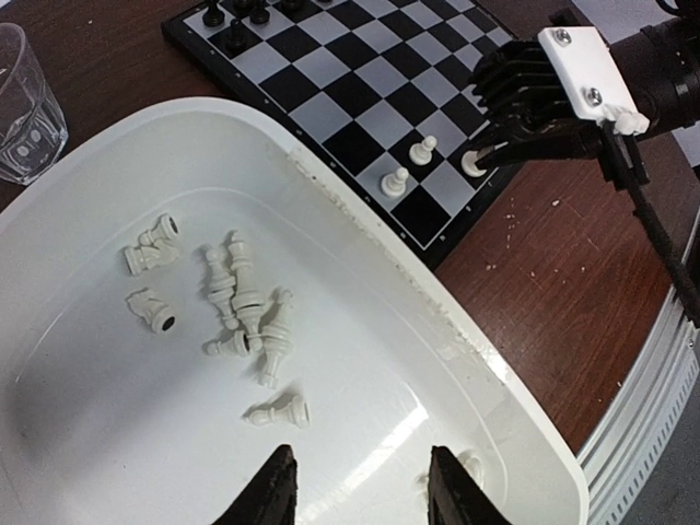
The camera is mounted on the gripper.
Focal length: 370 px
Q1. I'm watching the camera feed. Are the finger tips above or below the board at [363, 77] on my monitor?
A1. Below

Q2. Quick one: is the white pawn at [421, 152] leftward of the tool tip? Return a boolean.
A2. False

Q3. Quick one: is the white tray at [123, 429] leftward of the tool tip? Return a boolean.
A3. True

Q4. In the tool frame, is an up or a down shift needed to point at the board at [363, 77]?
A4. up

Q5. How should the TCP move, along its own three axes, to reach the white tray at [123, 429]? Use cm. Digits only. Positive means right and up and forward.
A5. [-14.5, -7.2, 5.8]

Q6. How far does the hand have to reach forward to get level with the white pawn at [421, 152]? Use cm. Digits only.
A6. 18.6

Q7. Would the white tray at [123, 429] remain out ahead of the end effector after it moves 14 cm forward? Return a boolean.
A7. False

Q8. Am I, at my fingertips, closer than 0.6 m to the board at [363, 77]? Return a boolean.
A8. True

